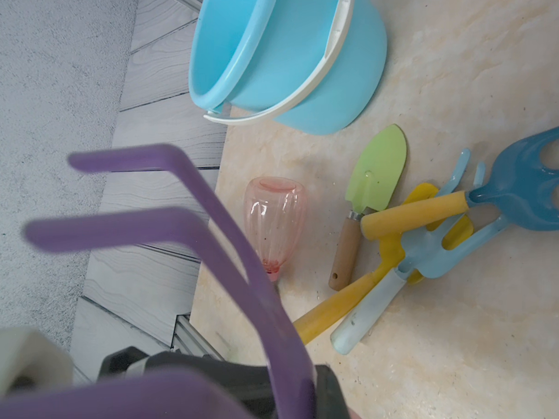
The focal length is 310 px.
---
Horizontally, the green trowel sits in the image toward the right.
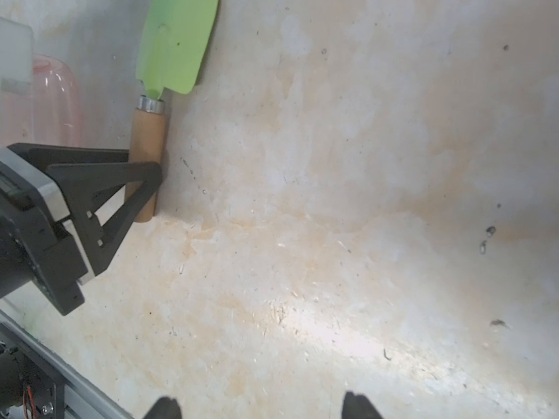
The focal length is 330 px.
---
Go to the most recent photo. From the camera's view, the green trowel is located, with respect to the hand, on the left.
